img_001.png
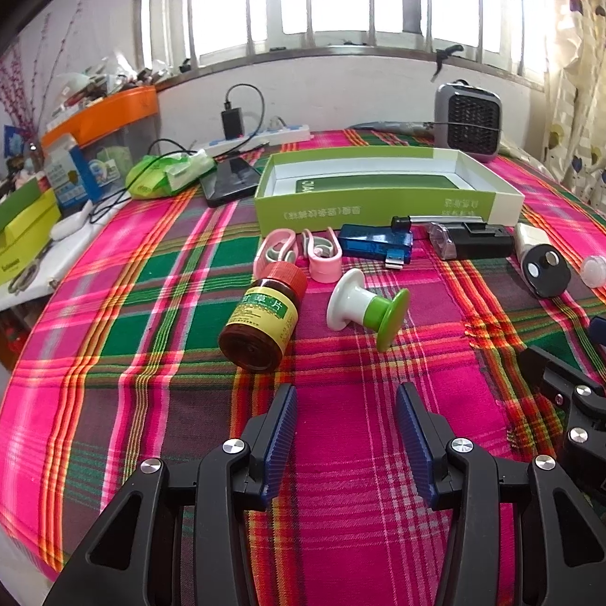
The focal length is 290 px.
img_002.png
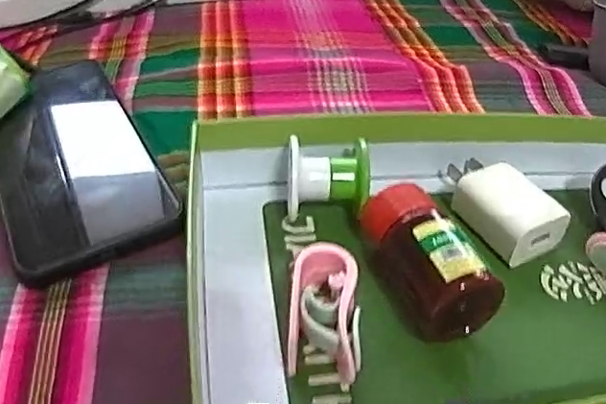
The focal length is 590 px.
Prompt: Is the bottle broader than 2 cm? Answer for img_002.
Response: yes

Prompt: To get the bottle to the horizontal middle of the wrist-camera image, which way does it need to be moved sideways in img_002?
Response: left

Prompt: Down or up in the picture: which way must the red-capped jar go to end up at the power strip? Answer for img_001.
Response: up

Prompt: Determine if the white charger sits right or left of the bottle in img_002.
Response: right

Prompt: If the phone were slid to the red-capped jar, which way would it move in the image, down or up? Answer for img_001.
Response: down

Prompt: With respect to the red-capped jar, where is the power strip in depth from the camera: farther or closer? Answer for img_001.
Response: farther

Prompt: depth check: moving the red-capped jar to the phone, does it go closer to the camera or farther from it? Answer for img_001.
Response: farther

